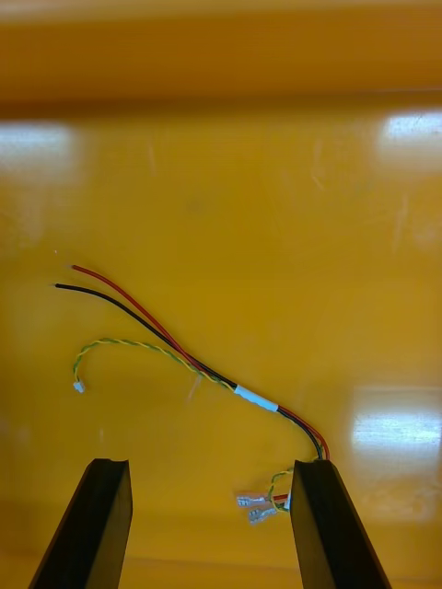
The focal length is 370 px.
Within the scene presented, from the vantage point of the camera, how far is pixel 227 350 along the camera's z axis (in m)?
0.183

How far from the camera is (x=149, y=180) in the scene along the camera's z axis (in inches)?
6.29

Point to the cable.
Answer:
[157,331]

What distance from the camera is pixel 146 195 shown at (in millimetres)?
162

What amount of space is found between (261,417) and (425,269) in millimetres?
109

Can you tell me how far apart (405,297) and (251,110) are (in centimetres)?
10.8

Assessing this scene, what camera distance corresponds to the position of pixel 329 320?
174 mm

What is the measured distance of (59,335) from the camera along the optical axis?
0.613 feet

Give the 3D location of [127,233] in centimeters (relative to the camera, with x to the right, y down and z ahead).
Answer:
(-3.9, -2.8, 16.8)

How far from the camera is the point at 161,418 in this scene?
0.198 m

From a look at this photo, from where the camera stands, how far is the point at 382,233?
0.524ft

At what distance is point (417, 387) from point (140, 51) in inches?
7.42

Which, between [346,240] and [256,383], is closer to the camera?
[346,240]

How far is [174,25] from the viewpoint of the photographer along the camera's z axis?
9.2cm

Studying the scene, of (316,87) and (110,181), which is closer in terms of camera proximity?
(316,87)

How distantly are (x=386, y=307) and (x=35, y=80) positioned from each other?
0.565 ft

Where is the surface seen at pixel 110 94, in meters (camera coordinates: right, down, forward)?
(-0.041, -0.080, 0.144)

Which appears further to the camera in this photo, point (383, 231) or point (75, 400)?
point (75, 400)
